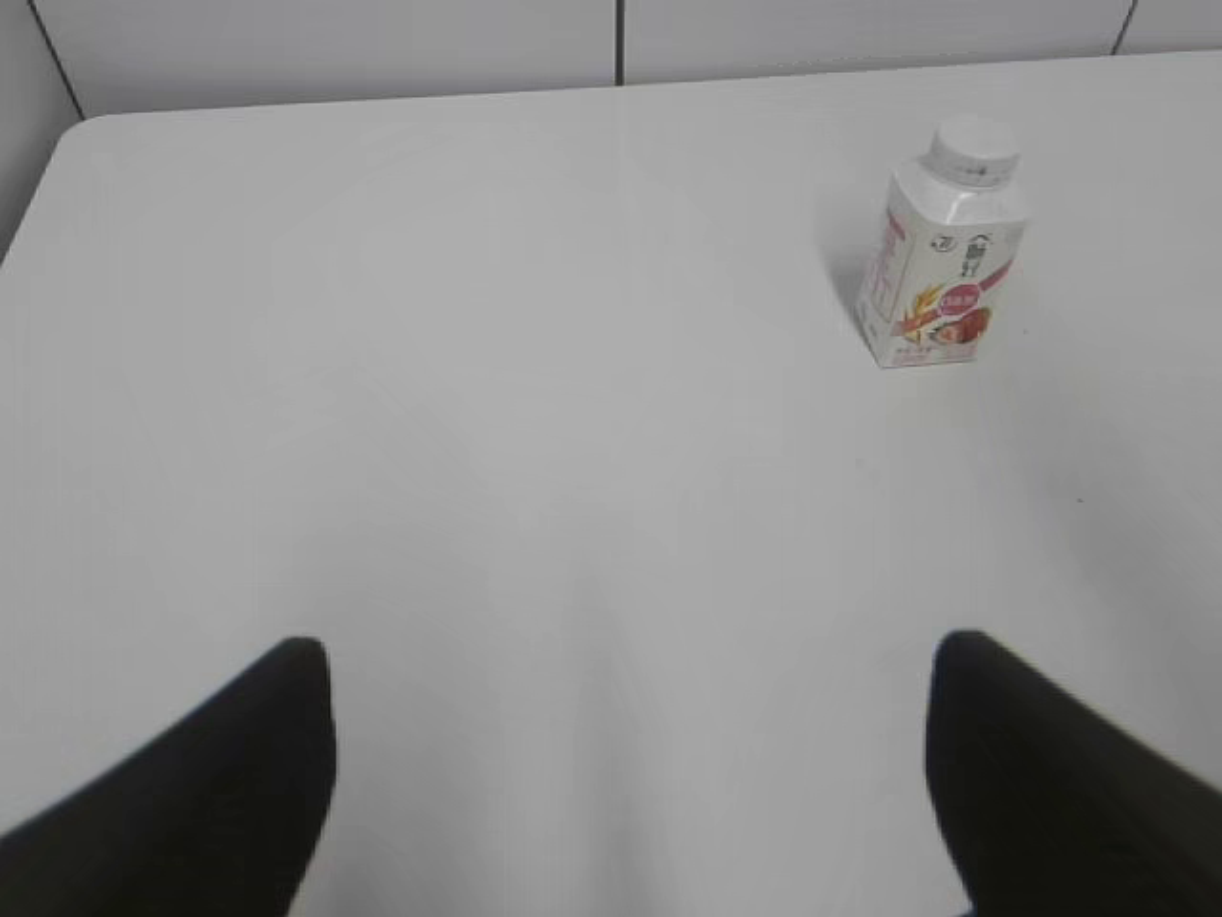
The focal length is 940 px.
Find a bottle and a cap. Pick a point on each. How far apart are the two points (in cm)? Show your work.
Bottle: pixel (940, 268), depth ≈ 42.9 cm
Cap: pixel (972, 146), depth ≈ 40.5 cm
Gap in the image plane ≈ 4.8 cm
Depth gap = 42.9 − 40.5 = 2.4 cm
Total distance = √(gap in the image plane² + depth gap²) = √(4.8² + 2.4²) = 5.4 cm
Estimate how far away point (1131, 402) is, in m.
0.454
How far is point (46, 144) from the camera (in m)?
0.654
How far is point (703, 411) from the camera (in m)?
0.467
